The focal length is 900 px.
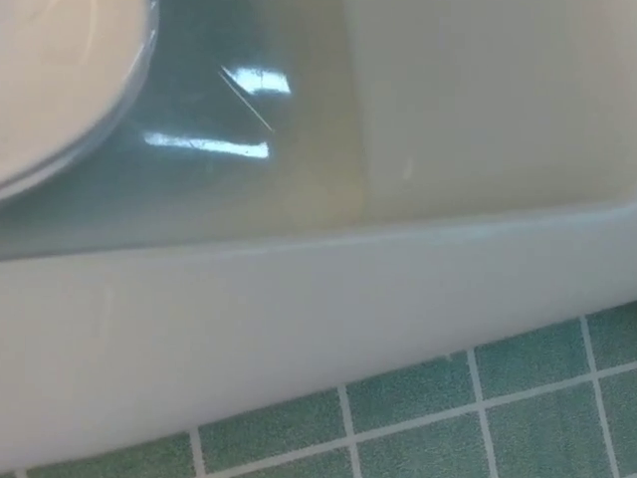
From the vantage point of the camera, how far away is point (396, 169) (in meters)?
0.292

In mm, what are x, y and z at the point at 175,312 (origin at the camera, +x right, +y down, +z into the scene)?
(-22, 11, 144)

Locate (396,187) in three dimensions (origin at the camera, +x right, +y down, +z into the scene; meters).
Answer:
(0.025, -0.017, 0.292)

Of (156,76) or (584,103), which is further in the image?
(156,76)

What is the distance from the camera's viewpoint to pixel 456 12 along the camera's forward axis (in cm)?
24.7

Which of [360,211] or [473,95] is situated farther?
[360,211]

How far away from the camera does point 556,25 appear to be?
0.205m

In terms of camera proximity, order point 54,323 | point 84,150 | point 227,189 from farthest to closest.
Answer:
point 227,189
point 84,150
point 54,323

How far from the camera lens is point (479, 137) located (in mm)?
242

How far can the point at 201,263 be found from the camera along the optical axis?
146mm

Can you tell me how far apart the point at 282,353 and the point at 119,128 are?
158mm

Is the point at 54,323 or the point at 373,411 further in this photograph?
the point at 373,411

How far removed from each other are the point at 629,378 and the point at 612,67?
17.3cm

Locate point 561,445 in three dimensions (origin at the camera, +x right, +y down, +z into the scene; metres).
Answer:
(0.087, 0.075, 0.315)

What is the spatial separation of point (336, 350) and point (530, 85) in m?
0.100

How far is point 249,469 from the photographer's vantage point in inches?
11.24

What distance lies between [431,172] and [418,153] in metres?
0.011

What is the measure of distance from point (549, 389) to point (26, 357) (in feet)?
0.726

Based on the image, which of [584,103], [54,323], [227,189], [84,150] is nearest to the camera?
[54,323]

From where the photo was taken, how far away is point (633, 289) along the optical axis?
6.60 inches

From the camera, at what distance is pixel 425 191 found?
0.273 meters

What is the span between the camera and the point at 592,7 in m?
0.193

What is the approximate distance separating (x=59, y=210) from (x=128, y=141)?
0.096ft
